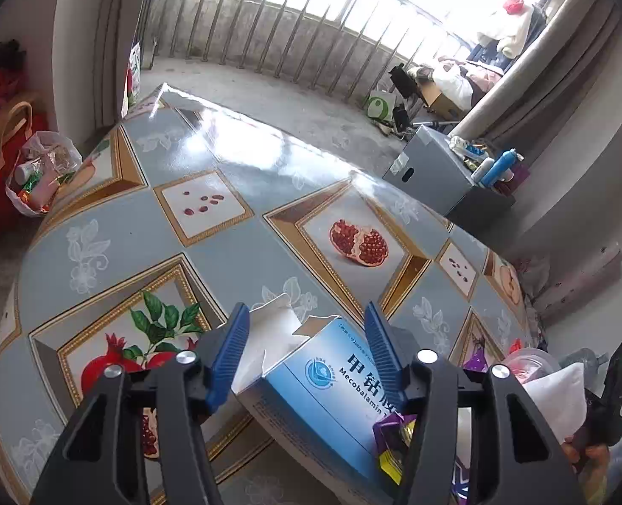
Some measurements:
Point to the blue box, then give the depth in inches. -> (329, 393), 4 inches
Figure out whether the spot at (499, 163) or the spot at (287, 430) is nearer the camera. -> the spot at (287, 430)
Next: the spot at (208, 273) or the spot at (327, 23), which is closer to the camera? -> the spot at (208, 273)
